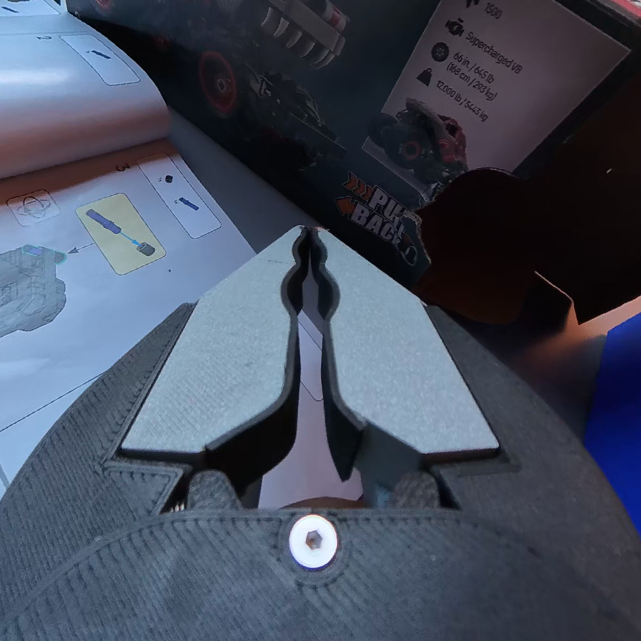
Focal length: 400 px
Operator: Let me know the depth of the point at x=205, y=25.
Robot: Looks like 16.6 cm.
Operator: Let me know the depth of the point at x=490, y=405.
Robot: Looks like 7.6 cm.
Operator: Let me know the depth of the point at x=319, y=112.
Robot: Looks like 16.6 cm.
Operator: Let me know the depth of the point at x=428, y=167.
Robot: Looks like 15.7 cm.
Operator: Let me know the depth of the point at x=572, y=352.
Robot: Looks like 24.0 cm.
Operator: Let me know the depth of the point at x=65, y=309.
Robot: Looks like 15.5 cm.
